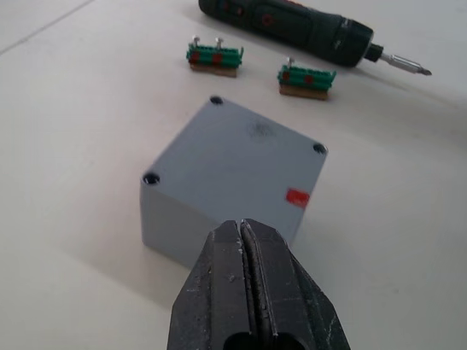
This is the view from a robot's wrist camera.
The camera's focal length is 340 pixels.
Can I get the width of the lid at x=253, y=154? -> 7.0 cm
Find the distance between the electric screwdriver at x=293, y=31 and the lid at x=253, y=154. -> 20.7 cm
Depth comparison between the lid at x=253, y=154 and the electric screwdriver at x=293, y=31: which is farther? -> the electric screwdriver
